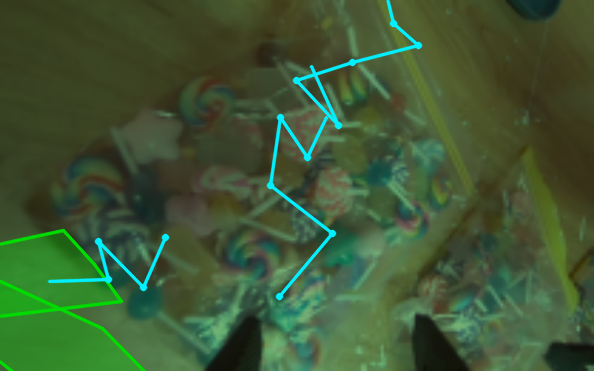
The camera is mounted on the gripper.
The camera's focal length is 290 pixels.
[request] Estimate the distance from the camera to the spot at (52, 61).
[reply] The spot at (52, 61) sits 130 mm from the camera.
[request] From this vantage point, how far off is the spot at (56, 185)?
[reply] In camera coordinates, the spot at (56, 185) has a depth of 134 mm.
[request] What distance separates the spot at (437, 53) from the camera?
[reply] Looking through the camera, the spot at (437, 53) is about 199 mm away.
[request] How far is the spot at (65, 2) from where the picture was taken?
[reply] The distance from the camera to the spot at (65, 2) is 128 mm.
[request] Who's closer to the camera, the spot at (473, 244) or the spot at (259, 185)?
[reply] In this photo, of the spot at (473, 244) and the spot at (259, 185), the one closer to the camera is the spot at (259, 185).
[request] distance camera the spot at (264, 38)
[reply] The depth of the spot at (264, 38) is 157 mm.
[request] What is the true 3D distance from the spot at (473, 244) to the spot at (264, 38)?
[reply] The estimated distance from the spot at (264, 38) to the spot at (473, 244) is 215 mm.
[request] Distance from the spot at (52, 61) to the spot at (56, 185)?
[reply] The distance of the spot at (56, 185) from the spot at (52, 61) is about 48 mm.
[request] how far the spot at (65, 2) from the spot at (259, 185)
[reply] The 3D distance between the spot at (65, 2) and the spot at (259, 185) comes to 106 mm.
